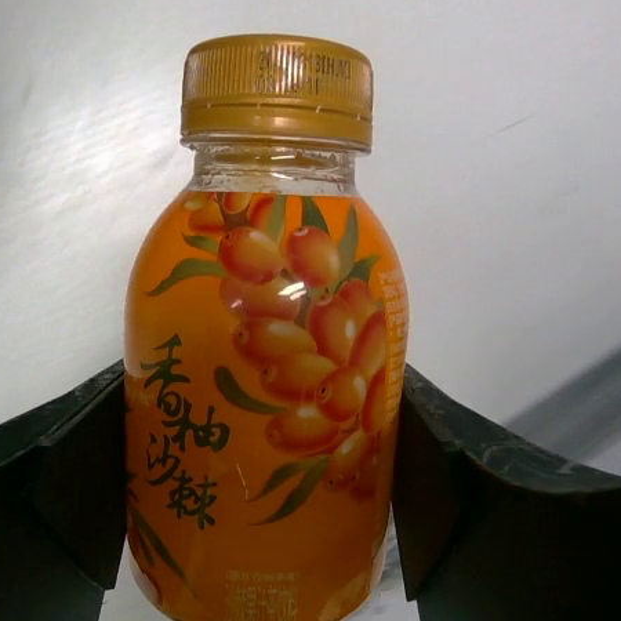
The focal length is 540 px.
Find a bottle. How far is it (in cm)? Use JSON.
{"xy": [268, 301], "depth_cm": 9.5}
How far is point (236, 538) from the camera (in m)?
0.101
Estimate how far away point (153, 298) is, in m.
0.102
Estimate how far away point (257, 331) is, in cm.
9.5
